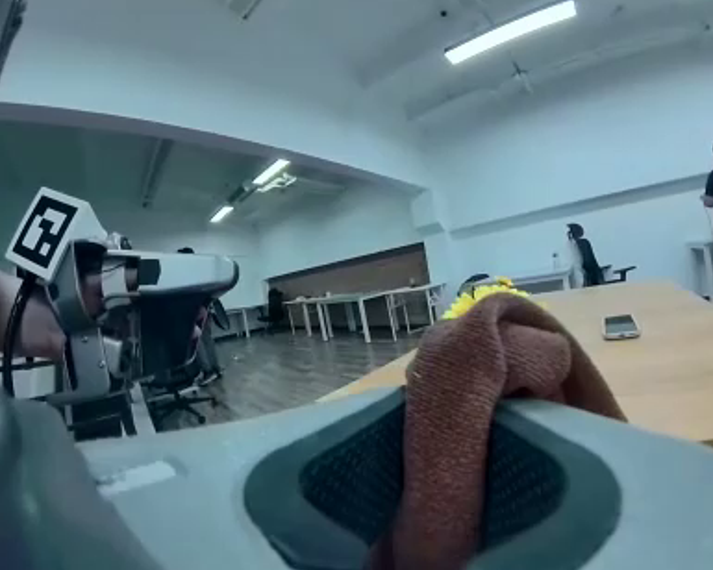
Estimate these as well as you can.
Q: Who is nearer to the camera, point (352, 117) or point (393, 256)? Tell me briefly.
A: Measured from the camera, the closer of point (352, 117) and point (393, 256) is point (352, 117).
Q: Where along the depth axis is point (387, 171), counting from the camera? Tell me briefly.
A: In this image, the depth of point (387, 171) is roughly 317 cm.
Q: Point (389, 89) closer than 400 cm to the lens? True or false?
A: true
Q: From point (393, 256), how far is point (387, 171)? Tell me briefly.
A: The estimated distance from point (387, 171) to point (393, 256) is 173 cm.
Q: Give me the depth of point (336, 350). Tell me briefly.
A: The camera is separated from point (336, 350) by 427 cm.
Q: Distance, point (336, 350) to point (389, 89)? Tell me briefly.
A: Straight-line distance, point (336, 350) to point (389, 89): 372 cm.
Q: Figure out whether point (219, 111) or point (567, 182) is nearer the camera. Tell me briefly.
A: Between point (567, 182) and point (219, 111), the one that comes first in depth is point (219, 111).
